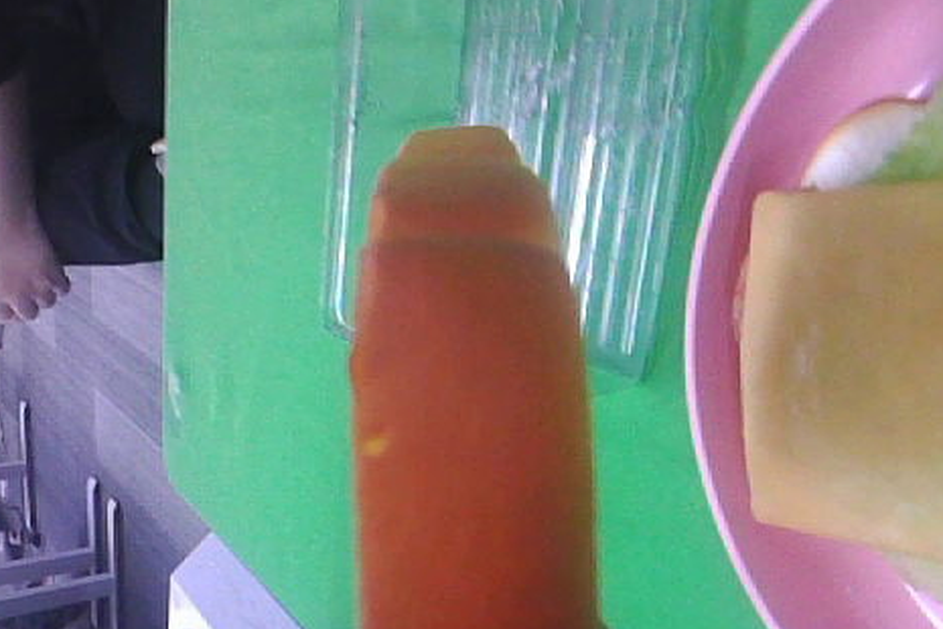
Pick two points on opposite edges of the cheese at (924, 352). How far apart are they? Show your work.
Real size: about 7.9 cm
Endpoints: (924, 183), (924, 554)
Size in pixels = 554 - 183 = 371 px
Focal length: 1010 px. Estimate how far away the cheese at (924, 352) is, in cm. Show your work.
Depth = focal length * real size / size in pixels = 1010 * 7.9 / 371 = 21.5 cm
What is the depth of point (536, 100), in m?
0.35
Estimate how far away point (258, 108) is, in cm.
52.9
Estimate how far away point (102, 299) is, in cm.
282.6
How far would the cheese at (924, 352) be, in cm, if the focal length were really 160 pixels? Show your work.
Depth = focal length * real size / size in pixels = 160 * 7.9 / 371 = 3.4 cm
